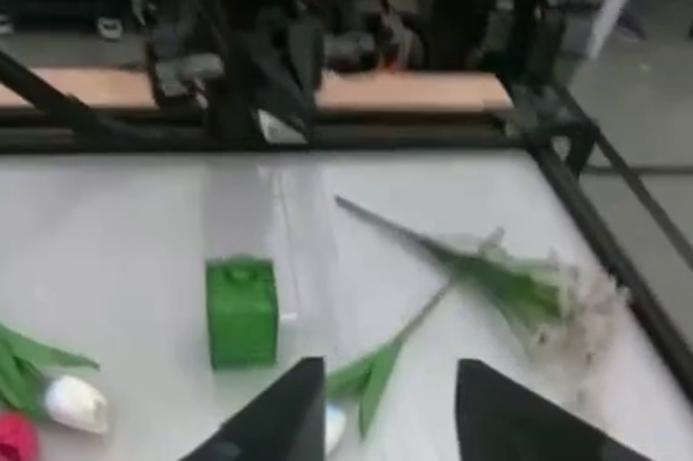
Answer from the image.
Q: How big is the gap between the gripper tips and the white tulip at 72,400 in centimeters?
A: The white tulip at 72,400 is 34.3 cm away.
